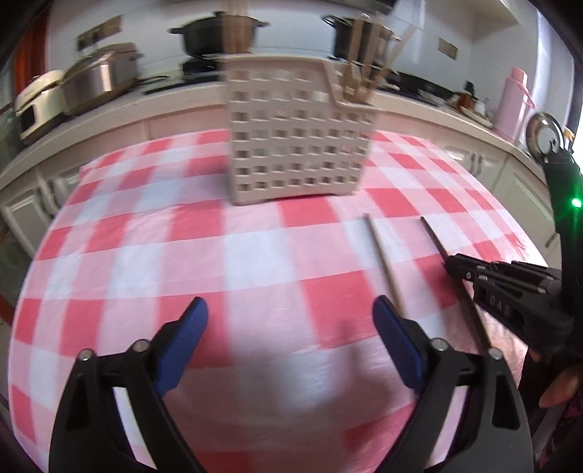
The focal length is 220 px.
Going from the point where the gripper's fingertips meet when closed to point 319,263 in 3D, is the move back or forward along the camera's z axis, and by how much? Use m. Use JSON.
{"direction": "forward", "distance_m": 0.053}

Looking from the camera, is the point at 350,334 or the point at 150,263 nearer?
the point at 350,334

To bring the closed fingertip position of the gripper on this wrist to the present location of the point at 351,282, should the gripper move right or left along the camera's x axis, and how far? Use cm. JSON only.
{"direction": "right", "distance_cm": 4.8}

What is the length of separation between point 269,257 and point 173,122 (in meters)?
0.365

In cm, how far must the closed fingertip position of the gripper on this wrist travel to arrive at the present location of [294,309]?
2.8

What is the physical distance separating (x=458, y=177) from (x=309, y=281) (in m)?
0.398

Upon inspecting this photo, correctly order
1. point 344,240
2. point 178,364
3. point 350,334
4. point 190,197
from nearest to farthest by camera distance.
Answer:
point 178,364 → point 350,334 → point 344,240 → point 190,197

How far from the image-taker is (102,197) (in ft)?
0.771

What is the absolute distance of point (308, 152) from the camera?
199mm

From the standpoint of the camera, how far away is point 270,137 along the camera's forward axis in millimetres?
180

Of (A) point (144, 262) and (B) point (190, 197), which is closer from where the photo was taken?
(A) point (144, 262)

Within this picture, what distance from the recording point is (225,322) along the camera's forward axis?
0.143 metres

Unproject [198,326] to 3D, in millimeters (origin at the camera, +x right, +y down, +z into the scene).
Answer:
(-49, 47, 107)

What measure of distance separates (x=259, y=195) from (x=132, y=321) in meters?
0.166

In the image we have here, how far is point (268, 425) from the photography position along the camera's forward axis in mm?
97

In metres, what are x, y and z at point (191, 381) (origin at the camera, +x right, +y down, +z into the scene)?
(-0.062, 0.090, 0.111)

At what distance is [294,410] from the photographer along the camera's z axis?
106mm

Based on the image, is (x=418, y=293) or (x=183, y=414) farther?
(x=418, y=293)

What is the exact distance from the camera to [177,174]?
0.892 feet

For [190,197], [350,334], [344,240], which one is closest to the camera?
[350,334]

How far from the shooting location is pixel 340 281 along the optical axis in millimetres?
172

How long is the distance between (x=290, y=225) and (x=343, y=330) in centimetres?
11.0

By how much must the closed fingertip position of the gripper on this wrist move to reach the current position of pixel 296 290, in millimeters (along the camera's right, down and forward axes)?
(4, 3, 34)

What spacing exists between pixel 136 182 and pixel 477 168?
105.8 centimetres

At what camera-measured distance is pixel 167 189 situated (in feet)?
0.808

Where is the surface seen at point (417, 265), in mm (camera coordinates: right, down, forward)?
(118, 24, 187)

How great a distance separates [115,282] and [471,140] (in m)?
0.946
